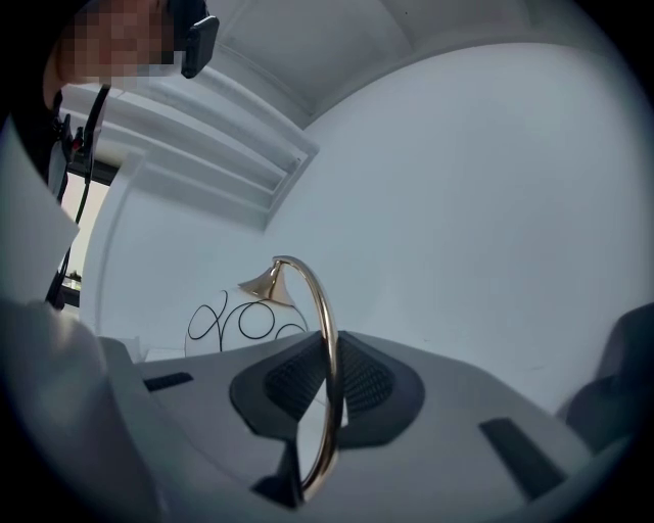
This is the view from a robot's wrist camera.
Between point 214,174 and point 225,199, how far is it in centimetres? Reply in plain English. -> My estimate is 20.7 centimetres.
Compare point 460,245 with point 297,240: which one is closer to the camera? Reply in plain English. -> Pretty sure it's point 460,245.
What's the 3D distance point 297,240 to point 343,300 in centimetres? Reply in plain English. -> Roughly 41.2 centimetres.
How far back from the lens is point 225,199 in centimetres? Reply in plain English. -> Around 91.2 centimetres.
For point 214,174 and point 343,300, whose distance to the camera is larger? Reply in plain English. -> Farther: point 214,174
Pick the nearer of point 258,258 and point 439,147. Reply in plain English. -> Closer: point 439,147
What is the direct line distance between point 258,258 and point 460,245 in centimetres? Reply in plain English. -> Best guess: 110.4 centimetres.
